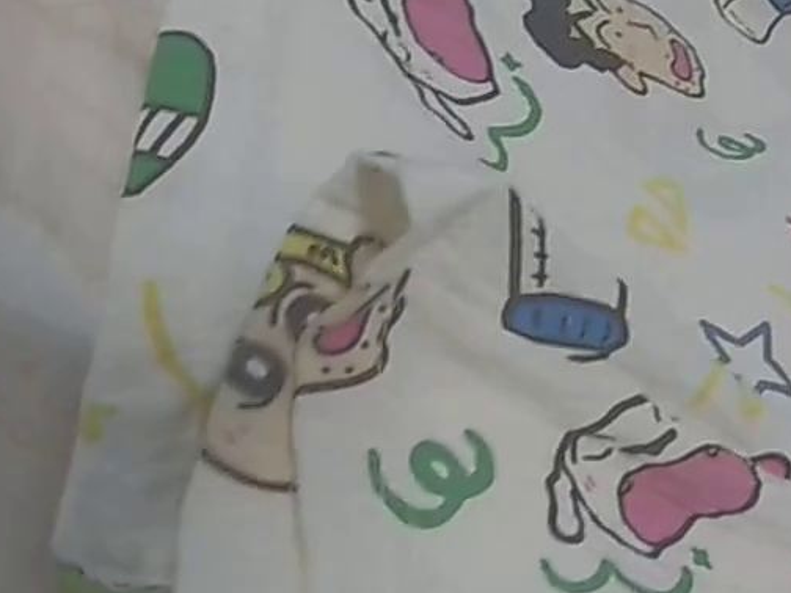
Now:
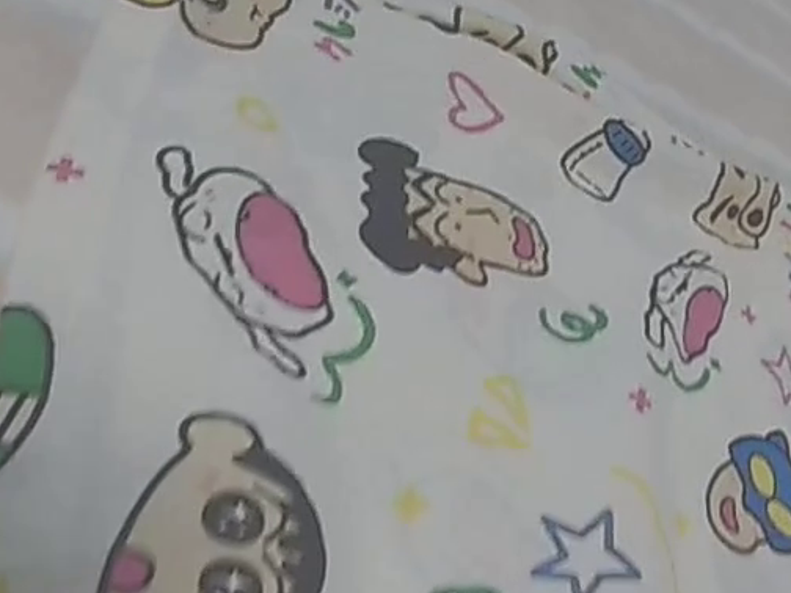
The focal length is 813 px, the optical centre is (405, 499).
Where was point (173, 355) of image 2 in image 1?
[339, 98]
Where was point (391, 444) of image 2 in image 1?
[556, 220]
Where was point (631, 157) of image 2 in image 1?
[784, 5]
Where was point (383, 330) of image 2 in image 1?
[548, 114]
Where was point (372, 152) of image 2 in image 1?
out of view
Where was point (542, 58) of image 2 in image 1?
out of view
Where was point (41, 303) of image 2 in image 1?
[203, 32]
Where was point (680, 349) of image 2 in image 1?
out of view
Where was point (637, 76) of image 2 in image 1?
out of view
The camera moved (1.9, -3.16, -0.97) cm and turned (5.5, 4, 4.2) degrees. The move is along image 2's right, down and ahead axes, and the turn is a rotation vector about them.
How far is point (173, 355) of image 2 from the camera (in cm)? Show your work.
Match in image 1: (339, 98)
Lens distortion: too large to triangulate
Estimated depth ≈ 15.9 cm
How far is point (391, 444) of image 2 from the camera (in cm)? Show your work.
Match in image 1: (556, 220)
Lens distortion: too large to triangulate
Estimated depth ≈ 17.9 cm
